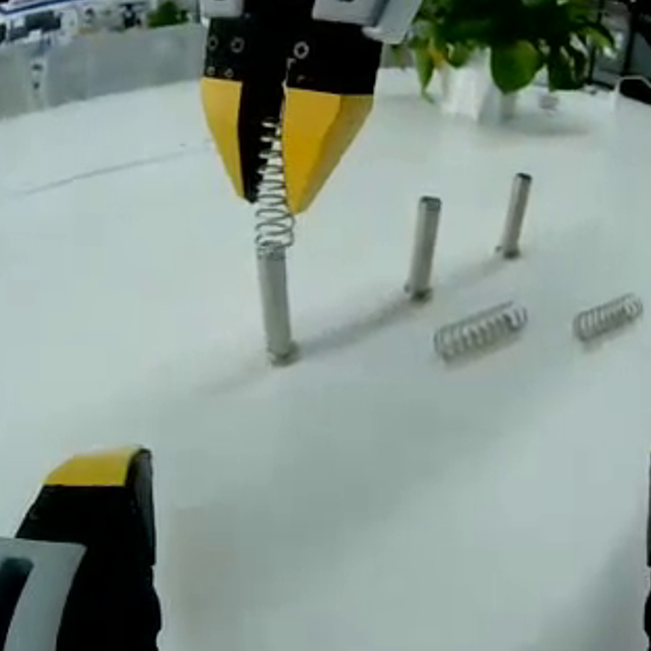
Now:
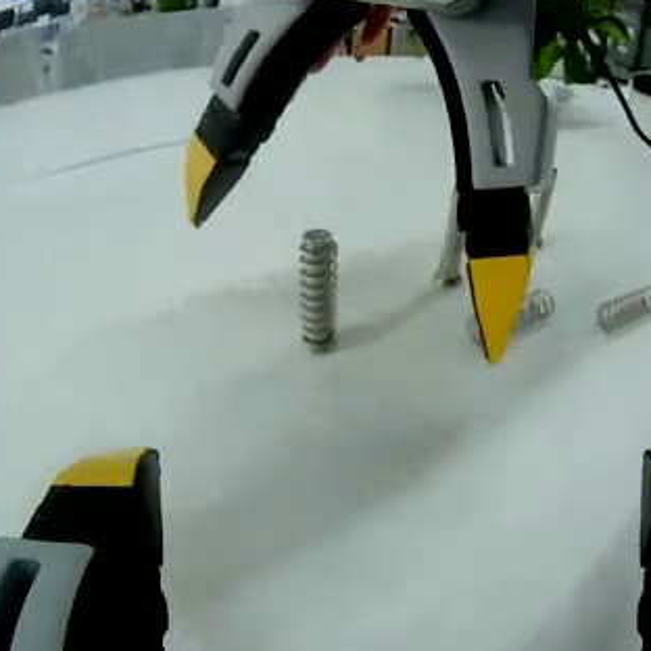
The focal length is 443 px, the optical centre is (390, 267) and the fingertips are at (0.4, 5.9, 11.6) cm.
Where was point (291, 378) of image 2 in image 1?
[261, 392]
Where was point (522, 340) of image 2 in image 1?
[494, 353]
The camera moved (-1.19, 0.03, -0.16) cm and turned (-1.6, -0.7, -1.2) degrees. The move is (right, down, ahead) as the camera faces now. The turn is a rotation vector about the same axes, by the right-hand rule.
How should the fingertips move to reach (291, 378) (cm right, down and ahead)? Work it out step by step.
Same point in image 1: (261, 392)
Lens distortion: too large to triangulate
Depth by eye ~ 18.9 cm
Right of the camera ~ -4.4 cm
Down from the camera ~ 5.0 cm
Offset = (right, down, depth) - fingertips = (-4.4, 5.0, 18.9) - (0.4, 5.9, 11.6) = (-4.8, -0.9, 7.3) cm
Between the fingers? no
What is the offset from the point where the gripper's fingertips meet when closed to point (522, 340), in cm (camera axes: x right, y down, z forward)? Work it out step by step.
Same point in image 1: (494, 353)
Lens distortion: too large to triangulate
Depth by eye ~ 22.3 cm
Right of the camera ~ 6.9 cm
Down from the camera ~ 3.8 cm
Offset = (right, down, depth) - fingertips = (6.9, 3.8, 22.3) - (0.4, 5.9, 11.6) = (6.5, -2.1, 10.7) cm
Between the fingers? no
